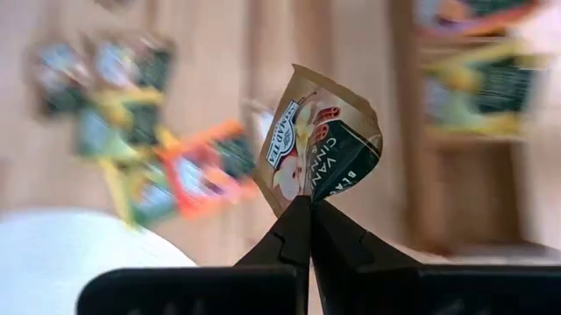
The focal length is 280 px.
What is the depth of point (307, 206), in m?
0.093
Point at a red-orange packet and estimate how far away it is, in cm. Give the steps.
Location: (209, 164)
Edges: (172, 185), (251, 154)
Apparent span = √((251 − 172)² + (185 − 154)²) = 85 px
Actual span ≈ 7.3 cm
Distance = focal length × actual span / apparent span = 280 × 7.3 / 85 = 24.0 cm
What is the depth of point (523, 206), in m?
0.192
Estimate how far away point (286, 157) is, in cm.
12.7
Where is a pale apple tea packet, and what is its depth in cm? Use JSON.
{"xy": [322, 147], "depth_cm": 11.0}
